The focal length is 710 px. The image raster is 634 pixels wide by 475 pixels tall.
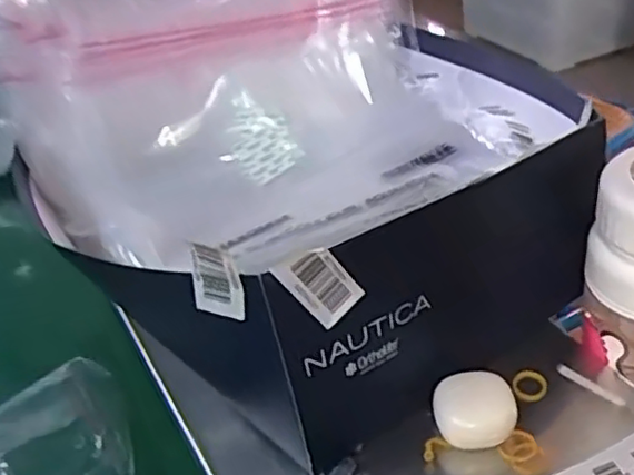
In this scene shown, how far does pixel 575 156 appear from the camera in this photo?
42.8 cm

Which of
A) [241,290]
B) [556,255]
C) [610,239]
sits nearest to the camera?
[241,290]

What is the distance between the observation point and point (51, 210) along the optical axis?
0.49 metres

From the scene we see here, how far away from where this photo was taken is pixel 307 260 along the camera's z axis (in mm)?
332

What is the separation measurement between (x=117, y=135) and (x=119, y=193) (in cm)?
3.9

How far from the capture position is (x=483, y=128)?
0.56 meters

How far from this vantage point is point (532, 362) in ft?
1.57

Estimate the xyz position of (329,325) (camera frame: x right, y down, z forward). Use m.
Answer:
(0.007, 0.044, 0.353)

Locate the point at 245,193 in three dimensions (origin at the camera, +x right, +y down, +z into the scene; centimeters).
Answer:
(-4.9, -3.1, 51.7)

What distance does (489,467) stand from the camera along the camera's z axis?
0.40m

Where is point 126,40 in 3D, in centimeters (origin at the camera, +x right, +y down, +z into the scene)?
(-12.2, -12.7, 48.9)

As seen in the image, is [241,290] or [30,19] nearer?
[241,290]

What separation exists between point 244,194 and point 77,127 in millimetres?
114

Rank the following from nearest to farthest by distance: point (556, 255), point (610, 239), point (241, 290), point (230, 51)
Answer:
point (241, 290) < point (610, 239) < point (556, 255) < point (230, 51)

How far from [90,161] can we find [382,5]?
0.27m

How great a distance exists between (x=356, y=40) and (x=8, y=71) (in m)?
0.26

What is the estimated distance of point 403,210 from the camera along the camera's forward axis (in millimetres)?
481

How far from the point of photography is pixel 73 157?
19.62 inches

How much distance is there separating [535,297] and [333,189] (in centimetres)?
16.7

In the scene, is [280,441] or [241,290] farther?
[280,441]

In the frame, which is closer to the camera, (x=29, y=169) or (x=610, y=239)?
(x=610, y=239)

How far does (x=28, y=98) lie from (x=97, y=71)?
0.149 ft

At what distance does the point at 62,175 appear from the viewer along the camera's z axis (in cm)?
49.5
